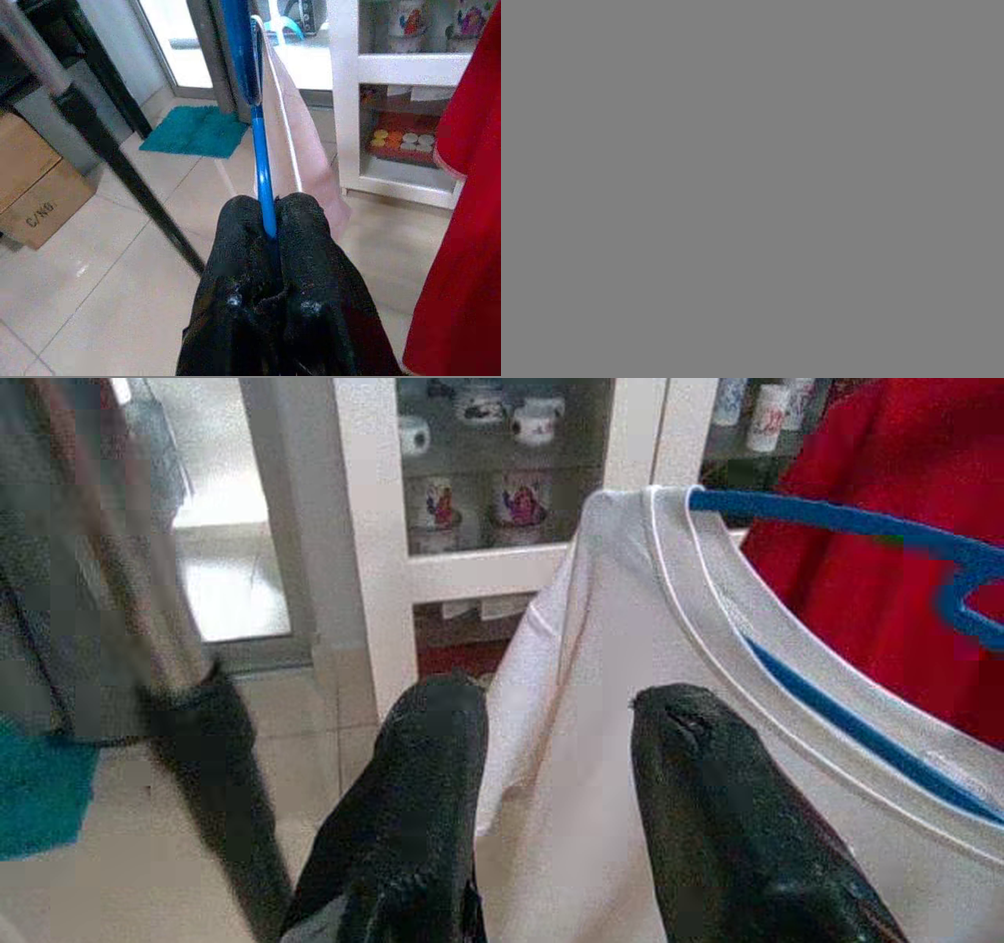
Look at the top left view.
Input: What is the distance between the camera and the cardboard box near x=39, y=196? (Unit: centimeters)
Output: 123.0 centimeters
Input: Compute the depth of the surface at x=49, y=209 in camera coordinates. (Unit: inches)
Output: 50.0 inches
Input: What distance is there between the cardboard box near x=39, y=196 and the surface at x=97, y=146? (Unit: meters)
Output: 1.140 meters
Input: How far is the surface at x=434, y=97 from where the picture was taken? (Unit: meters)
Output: 0.687 meters
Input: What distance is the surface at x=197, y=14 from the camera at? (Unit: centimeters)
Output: 102.4 centimeters
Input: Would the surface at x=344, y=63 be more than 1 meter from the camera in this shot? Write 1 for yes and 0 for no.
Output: 0
